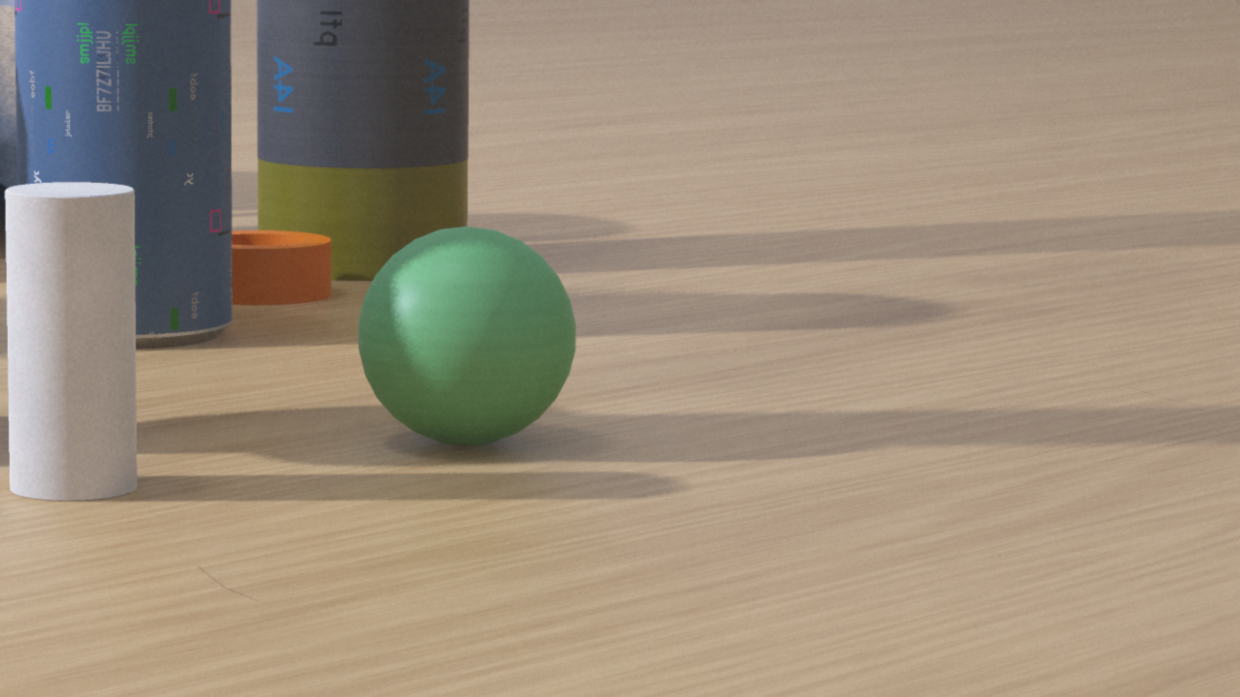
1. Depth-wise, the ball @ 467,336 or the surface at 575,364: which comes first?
the ball @ 467,336
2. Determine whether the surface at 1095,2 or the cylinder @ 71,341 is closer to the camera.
the cylinder @ 71,341
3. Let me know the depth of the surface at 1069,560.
about 73.2 cm
